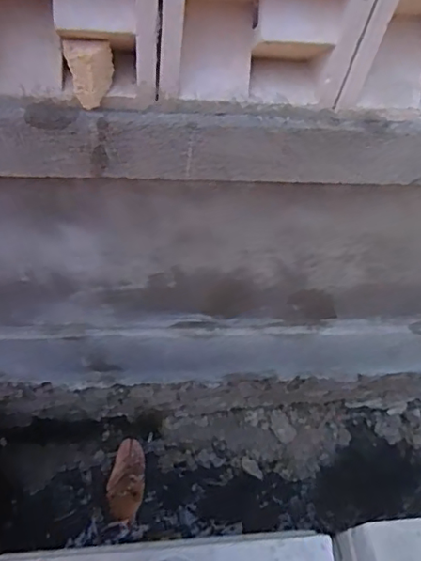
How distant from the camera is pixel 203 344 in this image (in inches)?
44.90

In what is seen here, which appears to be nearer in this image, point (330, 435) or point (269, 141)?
point (269, 141)

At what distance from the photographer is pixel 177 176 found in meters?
0.680

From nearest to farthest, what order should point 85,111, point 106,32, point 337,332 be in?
point 106,32
point 85,111
point 337,332

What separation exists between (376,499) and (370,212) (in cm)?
105.9

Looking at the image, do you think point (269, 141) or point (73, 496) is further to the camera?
point (73, 496)

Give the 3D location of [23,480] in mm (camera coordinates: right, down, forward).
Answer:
(-463, 483, 1491)

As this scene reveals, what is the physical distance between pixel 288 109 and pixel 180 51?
0.138 m

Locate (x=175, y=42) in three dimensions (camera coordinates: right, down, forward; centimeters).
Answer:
(-3.5, -24.0, 53.8)

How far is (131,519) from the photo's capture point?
1.493 meters

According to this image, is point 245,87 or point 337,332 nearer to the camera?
point 245,87

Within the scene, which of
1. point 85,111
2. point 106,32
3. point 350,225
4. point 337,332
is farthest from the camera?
point 337,332

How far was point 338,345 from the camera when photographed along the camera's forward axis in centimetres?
118.7

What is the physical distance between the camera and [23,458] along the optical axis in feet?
4.956

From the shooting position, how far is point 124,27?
0.512 meters

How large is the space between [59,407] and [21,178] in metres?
0.816

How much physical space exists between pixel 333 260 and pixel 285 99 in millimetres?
369

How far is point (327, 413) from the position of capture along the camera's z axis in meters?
1.664

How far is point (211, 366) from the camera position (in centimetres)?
123.5

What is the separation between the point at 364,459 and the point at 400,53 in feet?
4.224

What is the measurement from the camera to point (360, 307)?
3.493 ft

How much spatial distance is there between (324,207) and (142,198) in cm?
25.0

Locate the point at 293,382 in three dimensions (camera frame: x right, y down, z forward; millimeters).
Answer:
(191, 222, 1332)
